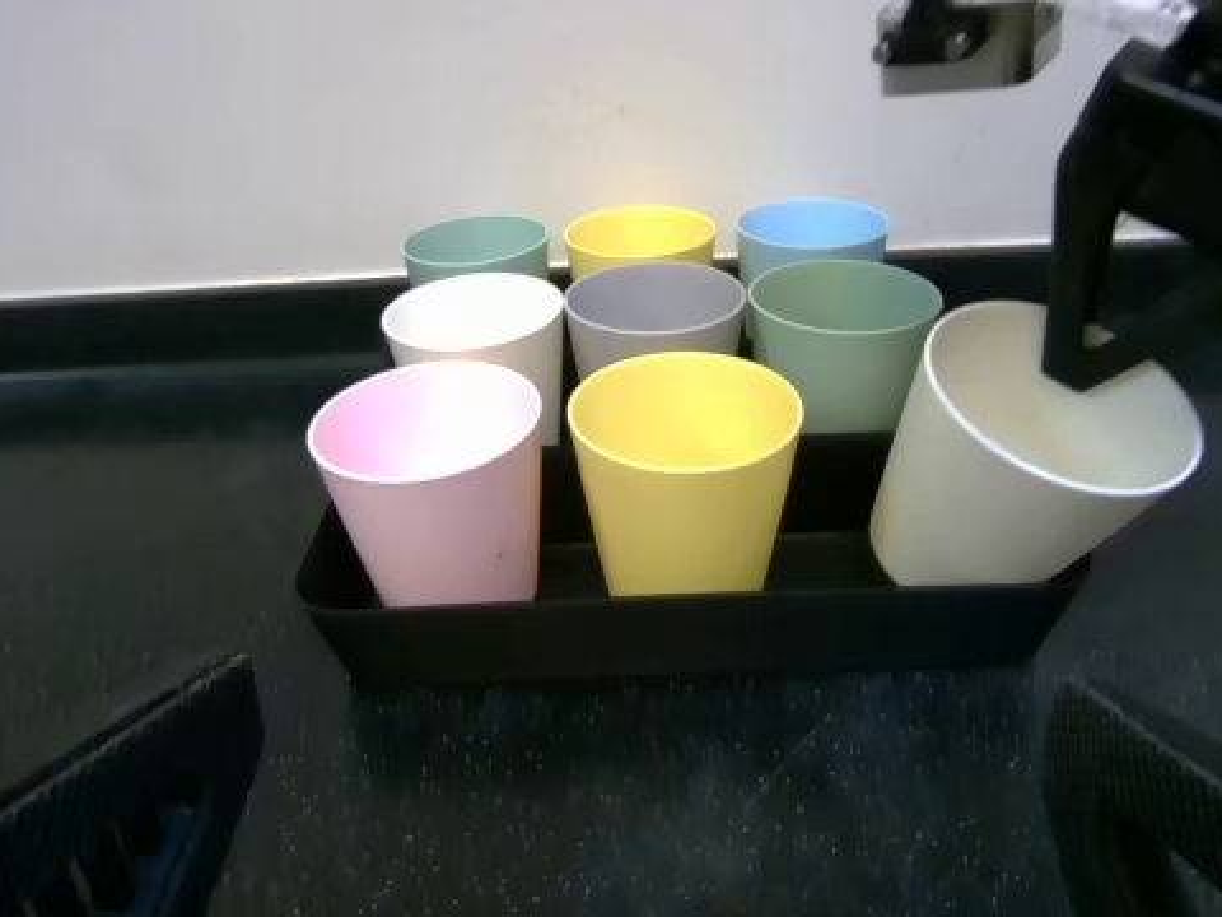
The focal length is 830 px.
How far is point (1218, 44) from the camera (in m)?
0.181
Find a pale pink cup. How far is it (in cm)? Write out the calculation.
Location: (423, 436)
Edges: (425, 365), (425, 604)
Size in the image = 604 − 365 = 239 px
Real size ≈ 8.6 cm
Distance = focal length × real size ÷ size in the image = 830 × 8.6 ÷ 239 = 29.9 cm
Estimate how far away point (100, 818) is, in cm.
7.0
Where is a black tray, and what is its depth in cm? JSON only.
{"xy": [831, 622], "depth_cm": 26.3}
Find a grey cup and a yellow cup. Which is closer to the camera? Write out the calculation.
Grey cup: at (660, 306), depth ≈ 37.2 cm
Yellow cup: at (683, 419), depth ≈ 30.3 cm
Depths: 30.3 < 37.2
Closer: yellow cup
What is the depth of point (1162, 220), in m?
0.196
